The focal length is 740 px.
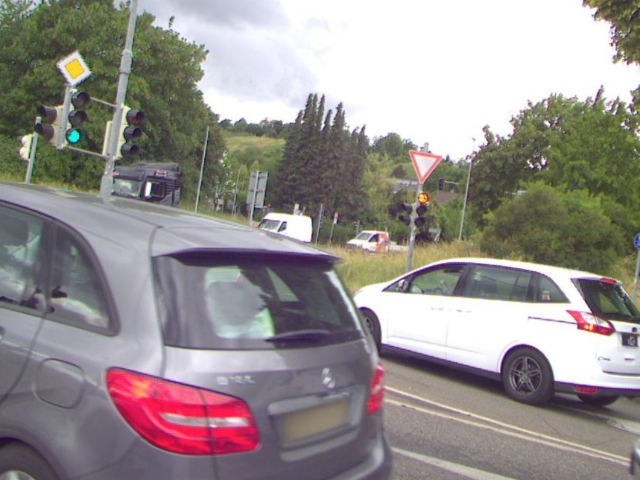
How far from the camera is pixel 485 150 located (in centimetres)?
4479

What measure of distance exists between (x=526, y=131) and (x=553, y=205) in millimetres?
17421

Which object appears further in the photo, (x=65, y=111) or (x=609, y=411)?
(x=65, y=111)

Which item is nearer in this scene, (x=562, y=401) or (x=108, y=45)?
(x=562, y=401)

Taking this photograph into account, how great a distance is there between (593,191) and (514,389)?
27526 mm

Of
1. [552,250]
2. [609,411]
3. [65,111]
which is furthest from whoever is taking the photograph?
[65,111]

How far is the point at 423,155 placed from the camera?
17939 millimetres

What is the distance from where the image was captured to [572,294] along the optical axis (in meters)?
8.72

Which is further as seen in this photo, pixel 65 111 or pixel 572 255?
pixel 65 111

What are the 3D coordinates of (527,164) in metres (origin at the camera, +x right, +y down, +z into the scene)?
(13.02, -4.59, 46.63)

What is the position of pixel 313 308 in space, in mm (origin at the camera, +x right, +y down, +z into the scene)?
(-28, 247, 2777)

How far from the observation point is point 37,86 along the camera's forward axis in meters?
54.4

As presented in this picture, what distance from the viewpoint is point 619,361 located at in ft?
28.1

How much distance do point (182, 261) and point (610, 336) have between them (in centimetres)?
716

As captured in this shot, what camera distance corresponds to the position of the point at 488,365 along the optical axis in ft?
30.3

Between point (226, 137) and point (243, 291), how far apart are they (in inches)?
2810

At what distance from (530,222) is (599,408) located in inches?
726

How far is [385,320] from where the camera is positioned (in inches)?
121

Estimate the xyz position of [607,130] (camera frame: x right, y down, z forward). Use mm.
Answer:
(13895, -5113, 36008)

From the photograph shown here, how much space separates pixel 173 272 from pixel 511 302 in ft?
23.7

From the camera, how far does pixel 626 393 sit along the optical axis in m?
8.66

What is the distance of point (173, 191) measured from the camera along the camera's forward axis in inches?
1335

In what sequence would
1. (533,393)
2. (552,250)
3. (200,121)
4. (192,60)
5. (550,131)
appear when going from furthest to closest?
1. (200,121)
2. (192,60)
3. (550,131)
4. (552,250)
5. (533,393)
